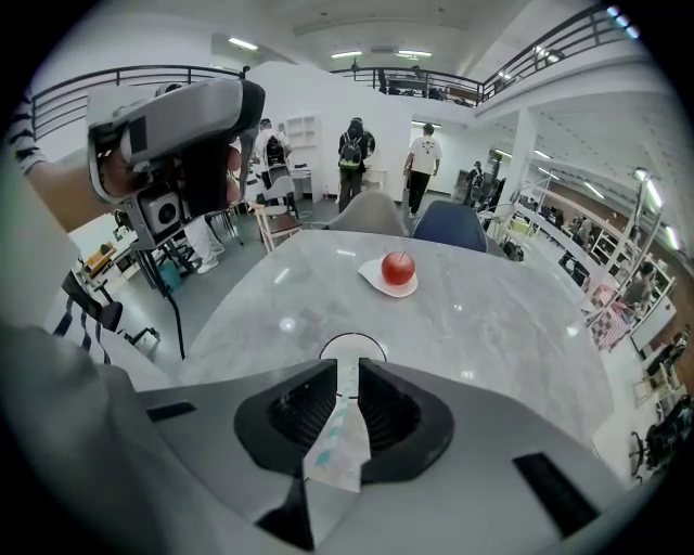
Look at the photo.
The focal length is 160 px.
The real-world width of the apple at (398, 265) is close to 7.5 cm.
